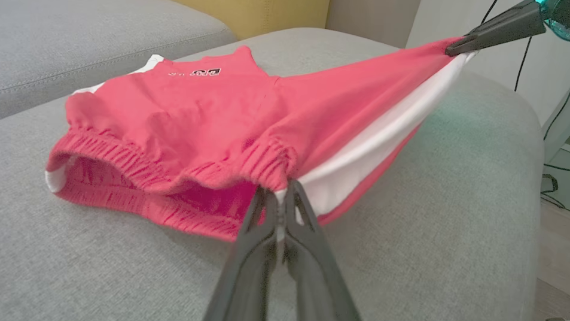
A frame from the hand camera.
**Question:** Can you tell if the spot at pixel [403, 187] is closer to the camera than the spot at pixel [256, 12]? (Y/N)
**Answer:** Y.

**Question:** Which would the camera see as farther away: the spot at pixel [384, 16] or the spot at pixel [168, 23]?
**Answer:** The spot at pixel [384, 16].

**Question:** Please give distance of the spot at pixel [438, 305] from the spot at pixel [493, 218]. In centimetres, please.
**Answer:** Approximately 11.5 cm.

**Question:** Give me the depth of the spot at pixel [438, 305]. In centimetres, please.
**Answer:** Approximately 18.9 cm.

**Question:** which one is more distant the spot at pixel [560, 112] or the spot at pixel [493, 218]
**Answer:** The spot at pixel [560, 112].

